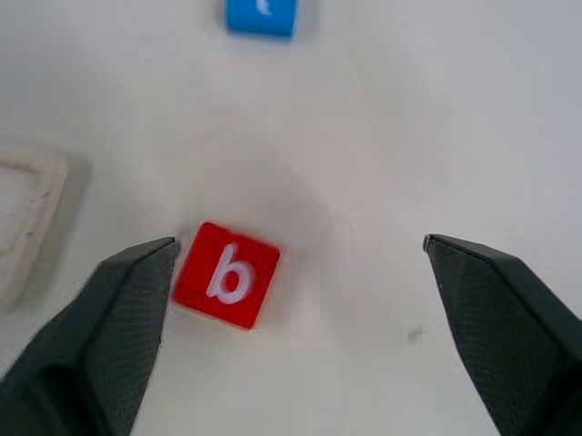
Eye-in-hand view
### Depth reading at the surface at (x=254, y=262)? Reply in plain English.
That's 0.120 m.

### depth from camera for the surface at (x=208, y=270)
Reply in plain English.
0.118 m from the camera.

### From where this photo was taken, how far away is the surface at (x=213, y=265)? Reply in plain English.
Approximately 0.118 m.

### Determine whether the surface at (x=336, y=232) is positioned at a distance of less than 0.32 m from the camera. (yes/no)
yes

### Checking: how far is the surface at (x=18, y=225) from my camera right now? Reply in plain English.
The camera is 0.120 m from the surface at (x=18, y=225).

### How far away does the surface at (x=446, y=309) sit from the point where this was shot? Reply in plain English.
Close to 0.093 m.

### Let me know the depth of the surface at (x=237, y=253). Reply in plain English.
Its depth is about 0.120 m.

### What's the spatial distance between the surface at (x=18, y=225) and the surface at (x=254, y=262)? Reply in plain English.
0.081 m

